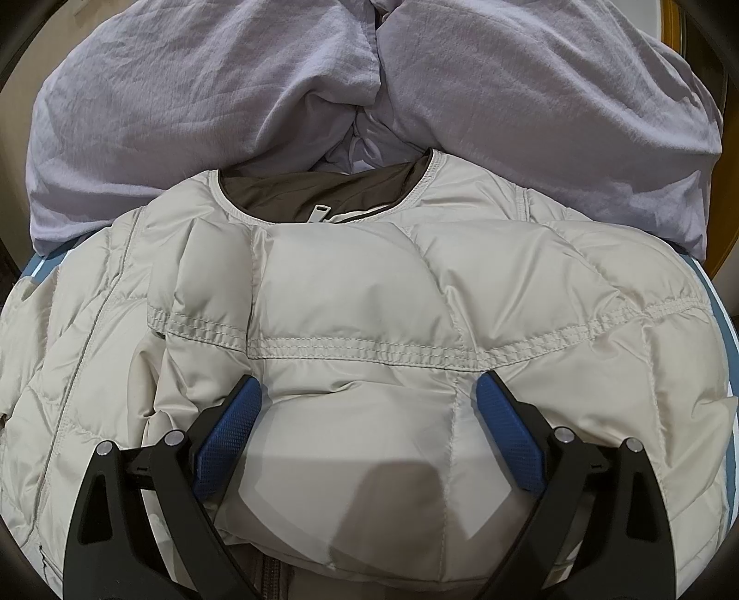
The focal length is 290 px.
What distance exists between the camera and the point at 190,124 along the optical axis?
0.184 meters

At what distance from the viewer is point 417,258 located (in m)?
0.135

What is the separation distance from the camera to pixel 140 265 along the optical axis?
159mm

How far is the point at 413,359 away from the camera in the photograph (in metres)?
0.114

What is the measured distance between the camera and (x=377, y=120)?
22.3 centimetres

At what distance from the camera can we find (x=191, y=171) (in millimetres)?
220

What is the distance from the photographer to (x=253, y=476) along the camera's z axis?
82 millimetres

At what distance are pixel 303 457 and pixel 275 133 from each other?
248mm

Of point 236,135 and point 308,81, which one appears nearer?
point 308,81

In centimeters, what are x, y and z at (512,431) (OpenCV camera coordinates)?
(4.8, 4.4, 7.9)

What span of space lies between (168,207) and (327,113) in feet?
0.532

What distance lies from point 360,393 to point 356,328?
26mm

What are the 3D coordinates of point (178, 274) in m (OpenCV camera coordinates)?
(-0.082, -0.011, 0.103)

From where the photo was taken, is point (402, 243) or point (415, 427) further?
point (402, 243)

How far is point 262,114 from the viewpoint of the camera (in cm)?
19.8

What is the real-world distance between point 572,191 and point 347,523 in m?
0.299

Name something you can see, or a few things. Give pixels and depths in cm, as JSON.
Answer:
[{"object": "lilac garment", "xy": [230, 93], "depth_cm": 17.7}, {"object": "cream puffer jacket", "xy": [369, 300], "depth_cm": 11.7}]

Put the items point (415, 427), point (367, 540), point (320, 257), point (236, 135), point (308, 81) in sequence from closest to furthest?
1. point (367, 540)
2. point (415, 427)
3. point (320, 257)
4. point (308, 81)
5. point (236, 135)
